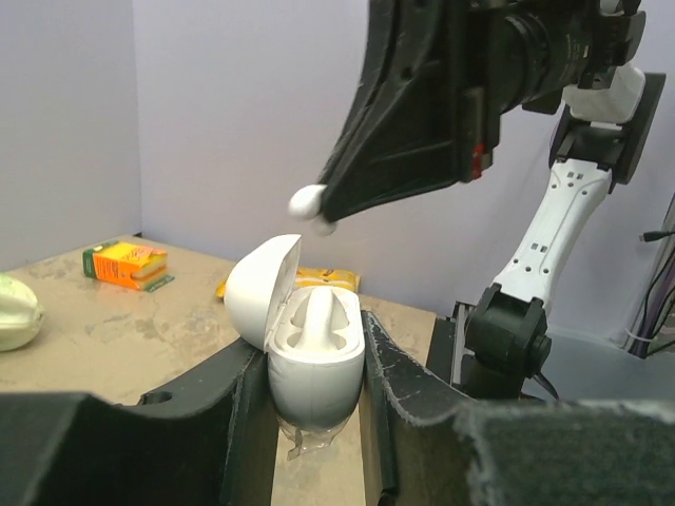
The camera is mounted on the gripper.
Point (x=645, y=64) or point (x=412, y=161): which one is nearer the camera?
point (x=412, y=161)
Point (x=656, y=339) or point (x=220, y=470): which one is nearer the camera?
point (x=220, y=470)
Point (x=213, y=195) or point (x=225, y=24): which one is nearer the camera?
point (x=225, y=24)
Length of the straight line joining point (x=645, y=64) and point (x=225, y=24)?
70.4 cm
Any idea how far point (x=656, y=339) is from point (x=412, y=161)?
69.1 cm
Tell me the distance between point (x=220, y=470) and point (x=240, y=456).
1.2 cm
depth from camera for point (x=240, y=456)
7.2 cm
